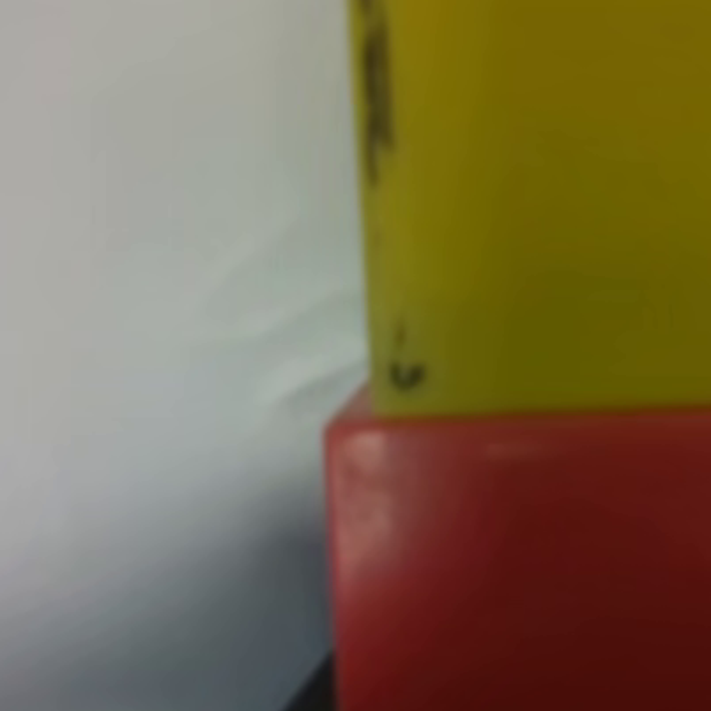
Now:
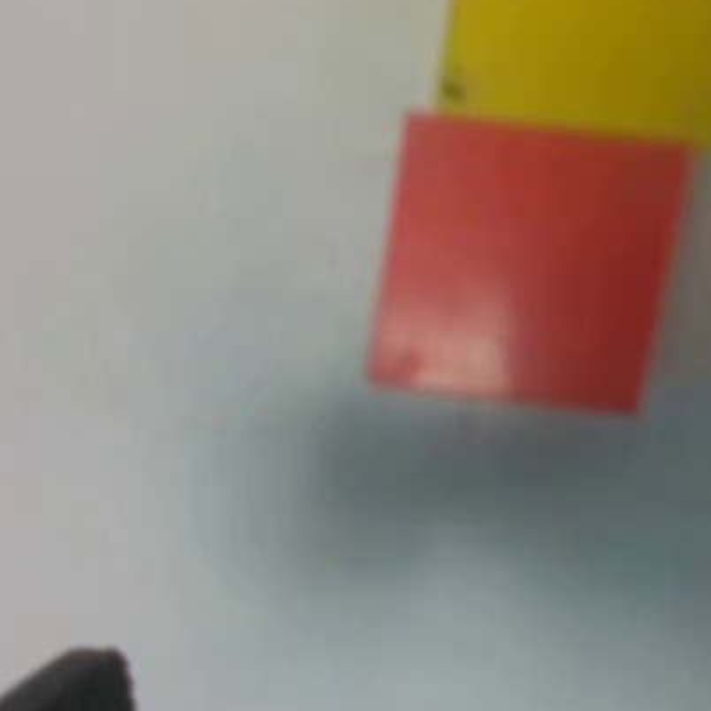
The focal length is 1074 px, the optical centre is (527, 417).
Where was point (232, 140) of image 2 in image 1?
[31, 428]
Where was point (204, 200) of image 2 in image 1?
[2, 531]
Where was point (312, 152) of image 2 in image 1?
[170, 426]
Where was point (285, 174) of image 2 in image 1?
[131, 467]
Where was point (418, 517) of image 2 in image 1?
out of view
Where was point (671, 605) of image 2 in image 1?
out of view
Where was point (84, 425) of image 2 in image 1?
out of view
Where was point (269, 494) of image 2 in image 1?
out of view
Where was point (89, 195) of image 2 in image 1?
out of view
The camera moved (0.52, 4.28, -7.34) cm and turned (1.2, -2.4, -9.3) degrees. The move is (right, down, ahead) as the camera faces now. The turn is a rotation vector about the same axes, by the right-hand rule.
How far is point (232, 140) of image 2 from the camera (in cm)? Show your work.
In image 1: (31, 428)
Lens distortion: small
With the camera's turn undone = (31, 428) rotated by (-1.2, 2.4, 9.3) degrees = (87, 375)
Shift in y = 375 - 140 = 235 px
Pixels from centre = 375 - 417 = -42 px
Depth = (focal length * move down - pixels from centre * move ahead) / shift = (1074 * 4.28 - (-42) * (-7.34)) / 235 = (4596.72 - 308.28) / 235 = 4288.44 / 235 = 18.2 cm
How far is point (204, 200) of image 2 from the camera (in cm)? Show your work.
In image 1: (2, 531)
Lens distortion: small
With the camera's turn undone = (2, 531) rotated by (-1.2, 2.4, 9.3) degrees = (43, 470)
Shift in y = 470 - 200 = 270 px
Pixels from centre = 470 - 417 = 53 px
Depth = (focal length * move down - pixels from centre * move ahead) / shift = (1074 * 4.28 - 53 * (-7.34)) / 270 = (4596.72 - (-389.02)) / 270 = 4985.74 / 270 = 18.5 cm
